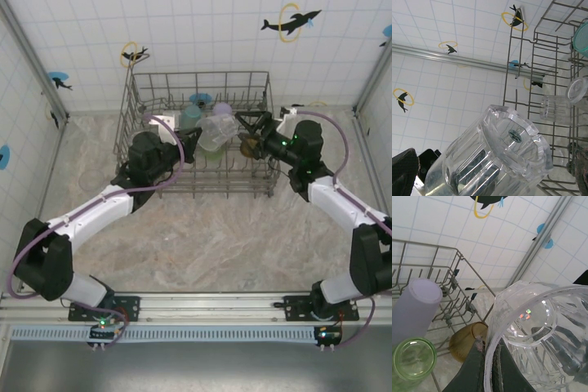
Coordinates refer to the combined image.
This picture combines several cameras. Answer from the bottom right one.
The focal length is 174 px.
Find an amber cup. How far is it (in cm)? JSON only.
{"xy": [465, 342], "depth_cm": 34.9}
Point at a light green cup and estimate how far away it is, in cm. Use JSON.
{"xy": [409, 361], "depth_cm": 25.1}
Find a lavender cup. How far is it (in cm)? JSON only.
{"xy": [412, 307], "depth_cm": 29.0}
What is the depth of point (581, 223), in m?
0.64
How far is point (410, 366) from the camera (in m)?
0.25
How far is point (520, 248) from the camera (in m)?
0.74
